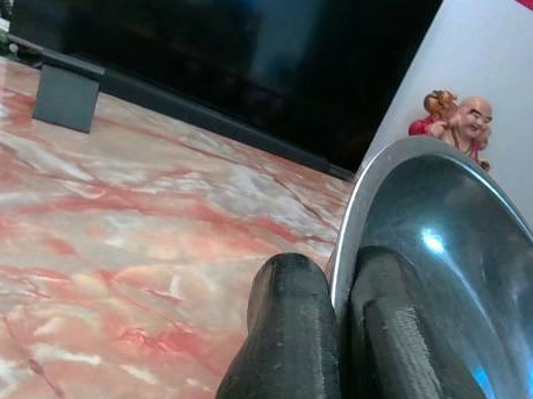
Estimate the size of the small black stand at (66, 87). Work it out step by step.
Physical span ≈ 8.5 cm
Edges: (58, 124), (74, 58)
Apparent span = √((74 − 58)² + (124 − 58)²) = 68 px
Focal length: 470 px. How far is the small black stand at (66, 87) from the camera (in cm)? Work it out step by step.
Distance from the camera = focal length × physical span / apparent span = 470 × 8.5 / 68 = 58.8 cm
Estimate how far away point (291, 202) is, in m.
0.690
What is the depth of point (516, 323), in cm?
20.7
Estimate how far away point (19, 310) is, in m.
0.289
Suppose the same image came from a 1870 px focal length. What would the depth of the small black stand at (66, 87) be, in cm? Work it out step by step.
Distance from the camera = focal length × physical span / apparent span = 1870 × 8.5 / 68 = 233.8 cm
